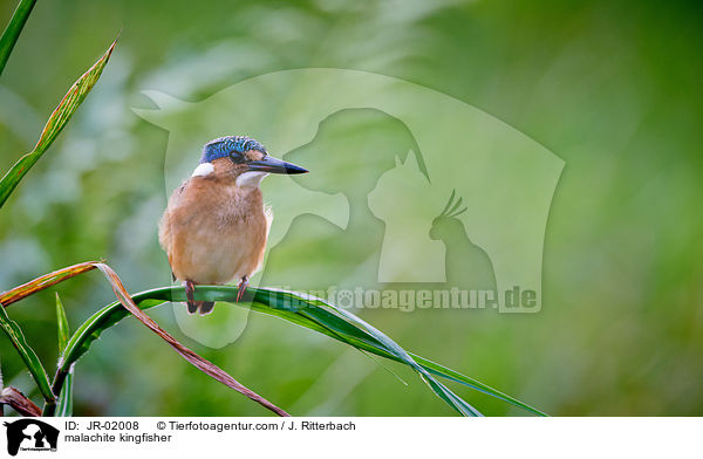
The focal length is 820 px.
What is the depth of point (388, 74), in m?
0.527
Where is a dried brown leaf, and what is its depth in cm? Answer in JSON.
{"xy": [178, 346], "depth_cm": 32.6}
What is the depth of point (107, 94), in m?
0.514
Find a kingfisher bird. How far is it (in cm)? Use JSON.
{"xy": [219, 218], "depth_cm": 42.4}
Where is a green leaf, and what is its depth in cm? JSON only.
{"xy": [291, 314], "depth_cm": 35.2}
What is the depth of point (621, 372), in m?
0.527
